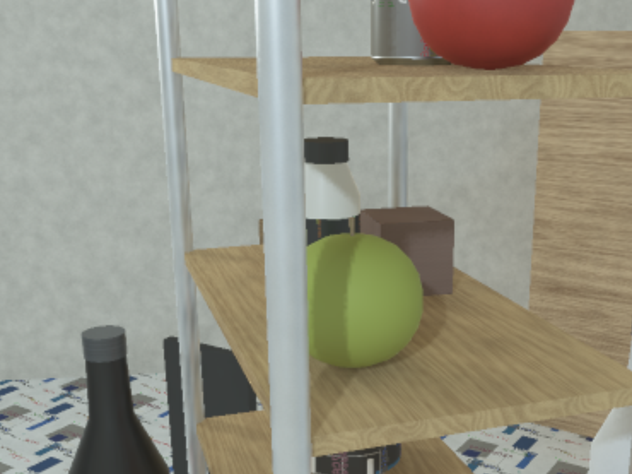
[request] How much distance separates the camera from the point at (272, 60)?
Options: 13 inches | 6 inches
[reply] 13 inches
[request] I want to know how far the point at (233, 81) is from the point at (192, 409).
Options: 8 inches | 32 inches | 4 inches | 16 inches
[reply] 16 inches
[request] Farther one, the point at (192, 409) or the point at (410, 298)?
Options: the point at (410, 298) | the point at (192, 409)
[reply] the point at (192, 409)
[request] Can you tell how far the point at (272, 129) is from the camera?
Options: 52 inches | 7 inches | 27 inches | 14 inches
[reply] 14 inches
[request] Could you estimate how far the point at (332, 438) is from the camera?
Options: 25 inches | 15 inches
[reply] 15 inches
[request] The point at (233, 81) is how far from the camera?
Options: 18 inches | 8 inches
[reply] 18 inches
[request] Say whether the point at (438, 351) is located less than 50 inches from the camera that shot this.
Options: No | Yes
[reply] Yes
